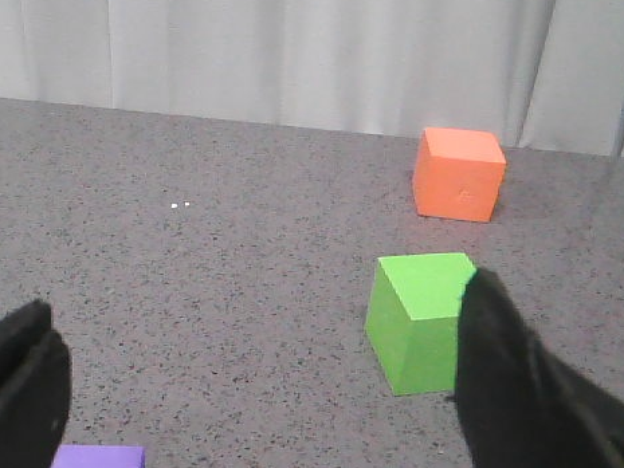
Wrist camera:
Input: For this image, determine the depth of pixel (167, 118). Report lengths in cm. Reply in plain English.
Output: Pixel (167, 118) has a depth from the camera of 70.3 centimetres.
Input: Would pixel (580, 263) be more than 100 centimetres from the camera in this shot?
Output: no
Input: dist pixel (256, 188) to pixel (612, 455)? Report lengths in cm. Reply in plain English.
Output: Pixel (612, 455) lies at a distance from pixel (256, 188) of about 53.7 centimetres.
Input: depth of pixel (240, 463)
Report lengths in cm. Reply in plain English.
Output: The camera sees pixel (240, 463) at a depth of 36.1 centimetres.
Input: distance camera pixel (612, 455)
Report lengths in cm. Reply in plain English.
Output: Along the camera's viewing axis, pixel (612, 455) is 7.4 centimetres out.
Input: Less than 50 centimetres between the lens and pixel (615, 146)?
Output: no
